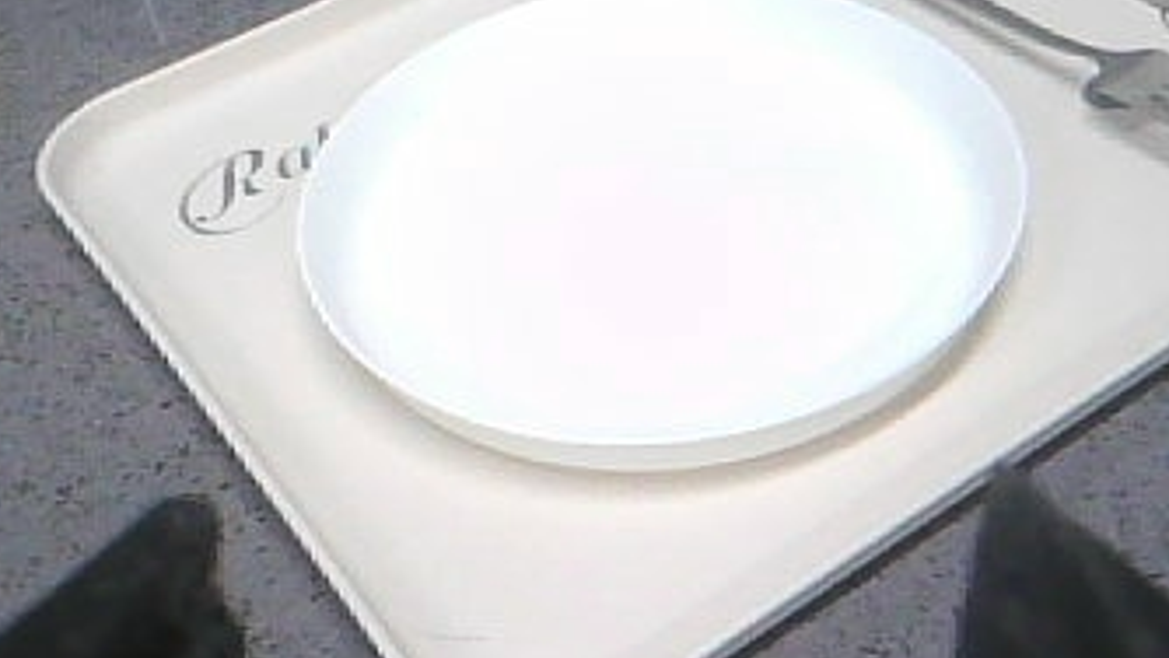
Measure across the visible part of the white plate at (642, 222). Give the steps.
Actual size ~ 18.0 cm
Edge pixels: (299, 224), (1020, 224)
Apparent size = 1020 - 299 = 721 px
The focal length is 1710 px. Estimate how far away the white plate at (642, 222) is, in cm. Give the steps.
Distance = focal length * actual size / apparent size = 1710 * 18.0 / 721 = 42.7 cm
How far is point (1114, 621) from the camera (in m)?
0.09
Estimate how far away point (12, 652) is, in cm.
8.8
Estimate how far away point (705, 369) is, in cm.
40.4
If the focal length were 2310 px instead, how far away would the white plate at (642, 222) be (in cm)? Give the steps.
Distance = focal length * actual size / apparent size = 2310 * 18.0 / 721 = 57.7 cm
